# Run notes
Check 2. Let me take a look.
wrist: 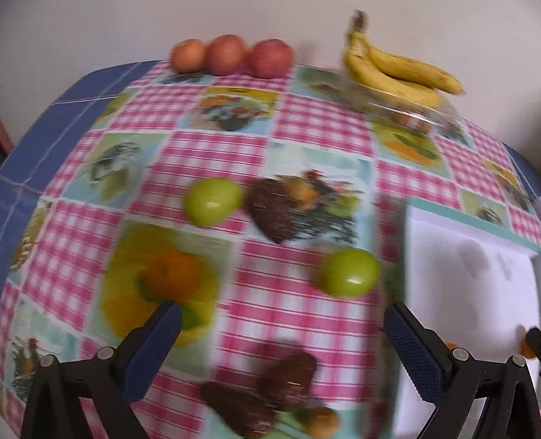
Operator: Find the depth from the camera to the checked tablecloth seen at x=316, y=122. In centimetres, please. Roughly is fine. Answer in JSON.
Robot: {"value_cm": 29}
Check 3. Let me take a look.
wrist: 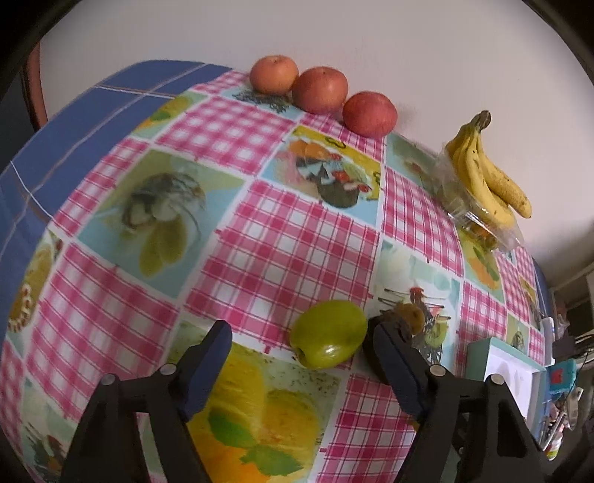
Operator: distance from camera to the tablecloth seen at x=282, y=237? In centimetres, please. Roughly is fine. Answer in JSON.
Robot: {"value_cm": 18}
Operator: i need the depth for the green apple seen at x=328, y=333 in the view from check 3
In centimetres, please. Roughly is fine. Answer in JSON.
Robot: {"value_cm": 12}
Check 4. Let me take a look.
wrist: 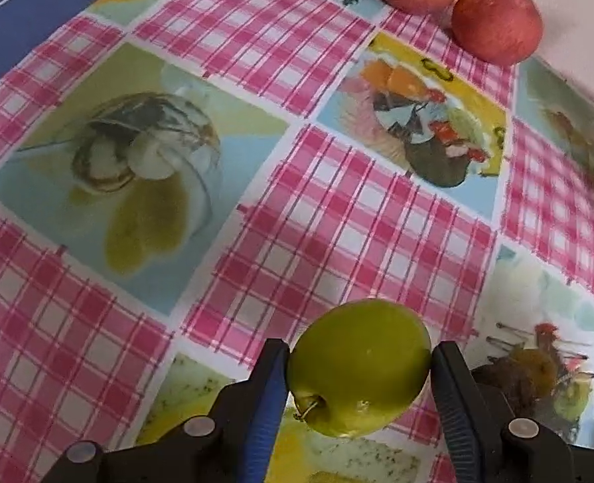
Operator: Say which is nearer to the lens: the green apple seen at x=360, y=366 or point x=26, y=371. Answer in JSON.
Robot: {"value": "green apple seen at x=360, y=366"}
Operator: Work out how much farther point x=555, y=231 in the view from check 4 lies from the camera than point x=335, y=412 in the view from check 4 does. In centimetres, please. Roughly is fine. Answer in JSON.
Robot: {"value_cm": 12}
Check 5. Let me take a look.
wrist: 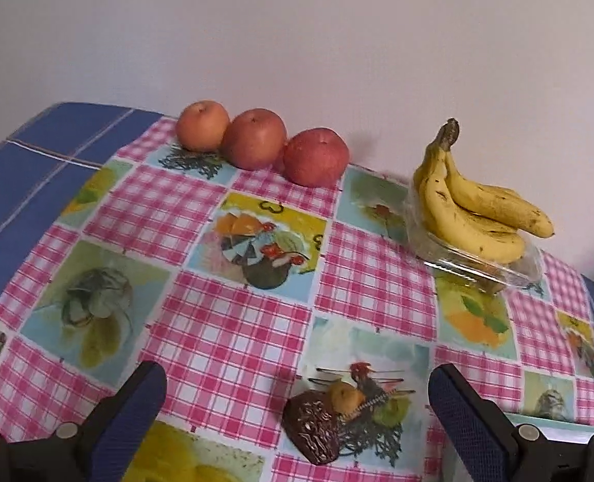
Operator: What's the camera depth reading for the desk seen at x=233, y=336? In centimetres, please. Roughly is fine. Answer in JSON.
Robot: {"value_cm": 24}
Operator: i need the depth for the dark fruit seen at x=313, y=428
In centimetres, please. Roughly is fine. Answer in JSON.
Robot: {"value_cm": 18}
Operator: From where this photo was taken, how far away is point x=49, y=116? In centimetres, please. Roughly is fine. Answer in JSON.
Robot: {"value_cm": 42}
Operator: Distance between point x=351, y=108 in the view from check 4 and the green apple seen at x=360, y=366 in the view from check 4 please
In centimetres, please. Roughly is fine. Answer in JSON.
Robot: {"value_cm": 16}
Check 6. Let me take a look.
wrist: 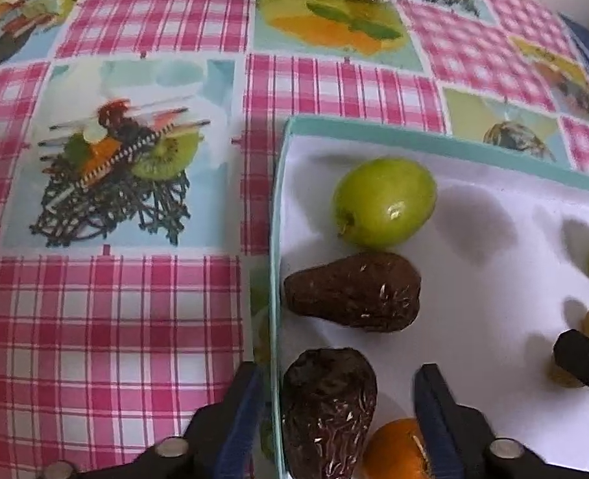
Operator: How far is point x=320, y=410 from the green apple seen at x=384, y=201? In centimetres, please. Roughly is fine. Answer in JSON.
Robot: {"value_cm": 9}
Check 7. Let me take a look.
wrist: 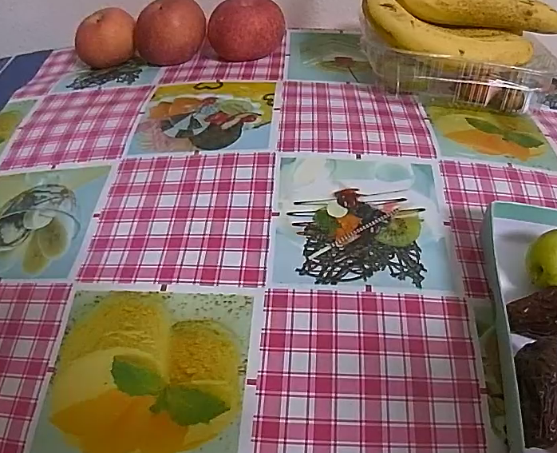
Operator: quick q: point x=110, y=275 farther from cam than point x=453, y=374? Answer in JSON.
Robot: {"value": true}
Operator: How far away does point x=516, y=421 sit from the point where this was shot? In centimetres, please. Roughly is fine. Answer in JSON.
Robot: {"value_cm": 20}
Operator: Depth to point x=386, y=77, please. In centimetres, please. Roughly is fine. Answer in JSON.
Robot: {"value_cm": 43}
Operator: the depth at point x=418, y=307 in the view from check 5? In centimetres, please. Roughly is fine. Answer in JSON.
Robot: {"value_cm": 29}
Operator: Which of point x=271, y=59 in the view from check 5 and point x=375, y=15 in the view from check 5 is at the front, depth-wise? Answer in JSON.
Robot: {"value": "point x=375, y=15 in the view from check 5"}
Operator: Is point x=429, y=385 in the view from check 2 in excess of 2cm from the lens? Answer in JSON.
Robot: {"value": true}
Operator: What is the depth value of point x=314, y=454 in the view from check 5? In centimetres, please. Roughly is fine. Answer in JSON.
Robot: {"value_cm": 18}
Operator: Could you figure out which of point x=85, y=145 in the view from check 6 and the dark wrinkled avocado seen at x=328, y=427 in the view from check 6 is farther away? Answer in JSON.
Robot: {"value": "point x=85, y=145 in the view from check 6"}
